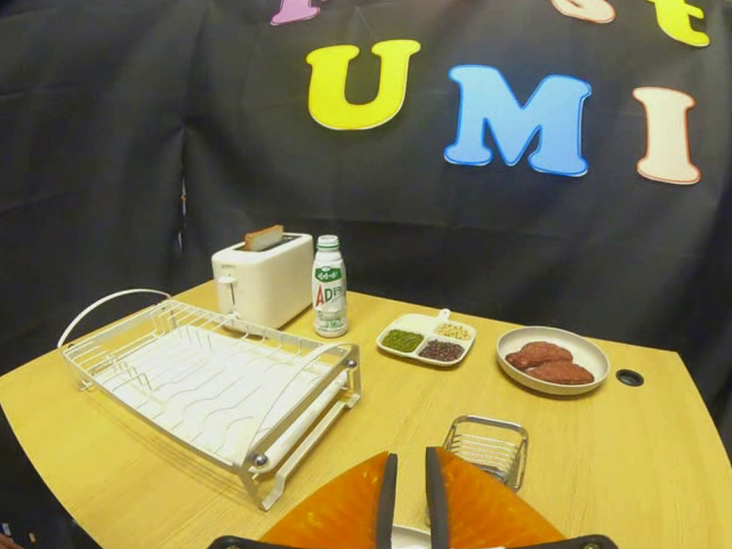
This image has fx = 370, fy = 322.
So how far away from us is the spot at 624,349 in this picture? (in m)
Maybe 0.586 m.
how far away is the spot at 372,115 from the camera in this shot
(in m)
Maybe 0.824 m.
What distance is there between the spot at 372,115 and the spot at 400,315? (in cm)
I'd say 54.0 cm.
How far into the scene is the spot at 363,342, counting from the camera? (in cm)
The spot at 363,342 sits about 64.0 cm away.
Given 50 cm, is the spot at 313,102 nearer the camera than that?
No.
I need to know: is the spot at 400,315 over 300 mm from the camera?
Yes.
